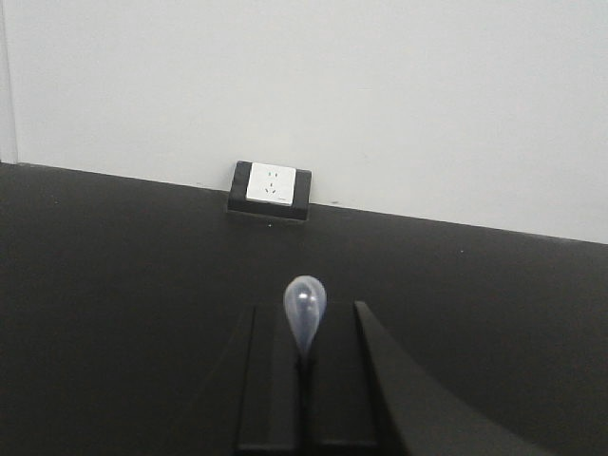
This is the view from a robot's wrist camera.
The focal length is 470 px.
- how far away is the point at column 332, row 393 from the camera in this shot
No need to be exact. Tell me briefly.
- Estimated at 8 cm.
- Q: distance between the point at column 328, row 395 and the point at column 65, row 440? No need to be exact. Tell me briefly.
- Straight line: 41 cm.
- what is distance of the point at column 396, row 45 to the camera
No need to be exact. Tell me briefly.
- The point at column 396, row 45 sits about 82 cm away.
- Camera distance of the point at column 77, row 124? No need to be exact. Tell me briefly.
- Its depth is about 88 cm.
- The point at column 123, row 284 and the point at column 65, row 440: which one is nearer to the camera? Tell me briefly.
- The point at column 65, row 440 is closer.
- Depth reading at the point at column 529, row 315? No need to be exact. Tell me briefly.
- About 68 cm from the camera.
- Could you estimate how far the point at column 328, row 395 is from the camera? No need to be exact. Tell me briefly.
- Looks like 8 cm.
